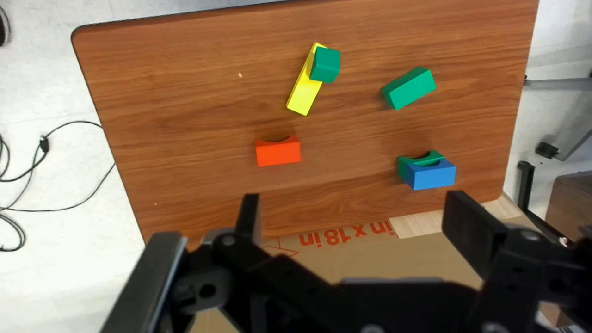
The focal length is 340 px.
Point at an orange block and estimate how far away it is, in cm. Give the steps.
Position in the image: (278, 153)
Edges: (256, 154), (300, 148)
Apparent size = sqrt((300 - 256)^2 + (154 - 148)^2) = 44 px
Real size ≈ 6.1 cm
Distance = focal length * real size / apparent size = 340 * 6.1 / 44 = 47.1 cm
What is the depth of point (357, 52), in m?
0.448
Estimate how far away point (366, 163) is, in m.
0.522
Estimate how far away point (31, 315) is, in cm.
149.1
